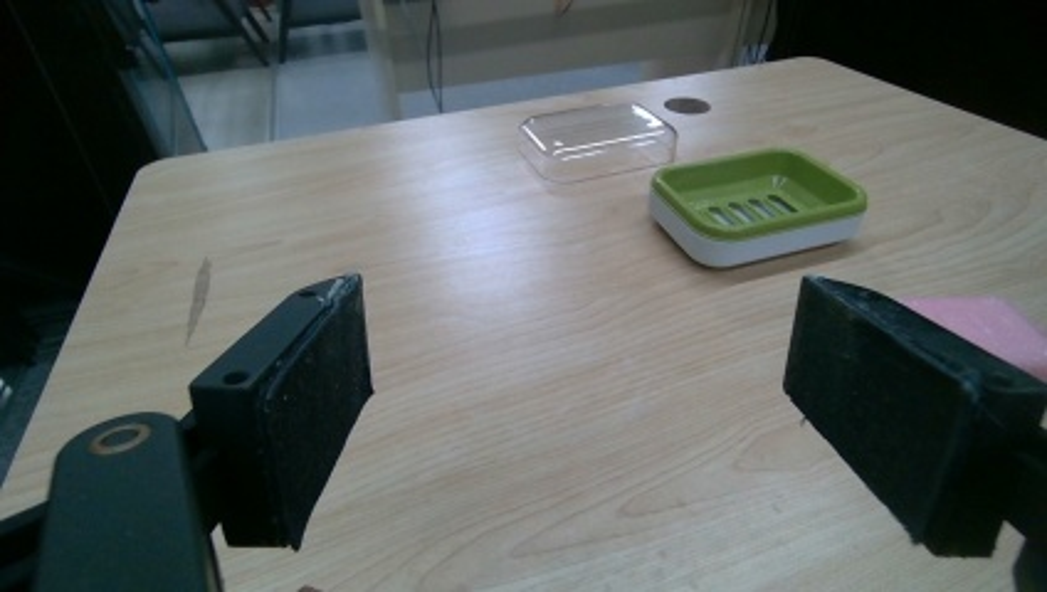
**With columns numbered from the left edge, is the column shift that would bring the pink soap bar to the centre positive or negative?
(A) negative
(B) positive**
(A)

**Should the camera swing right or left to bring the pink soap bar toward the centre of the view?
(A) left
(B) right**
(B)

